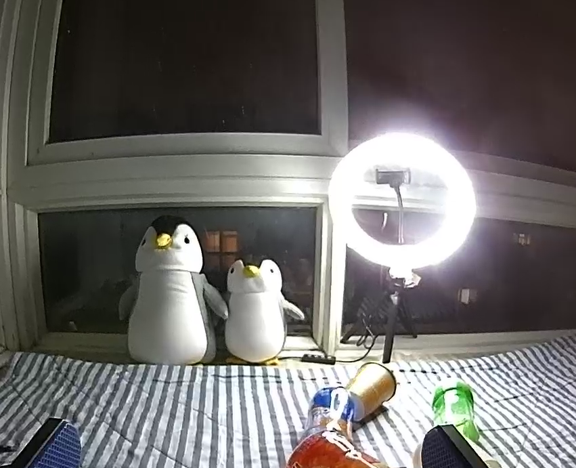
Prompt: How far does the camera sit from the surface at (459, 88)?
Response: I'd say 896 mm.

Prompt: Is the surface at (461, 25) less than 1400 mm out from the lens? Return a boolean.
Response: True

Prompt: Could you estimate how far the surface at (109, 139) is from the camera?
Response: 794 mm.

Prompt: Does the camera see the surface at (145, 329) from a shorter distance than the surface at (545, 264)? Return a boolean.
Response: True

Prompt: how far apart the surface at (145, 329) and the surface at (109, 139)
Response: Around 397 mm.

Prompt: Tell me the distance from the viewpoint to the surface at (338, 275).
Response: Roughly 866 mm from the viewpoint.

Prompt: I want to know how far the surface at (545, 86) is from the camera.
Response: 924 mm or so.

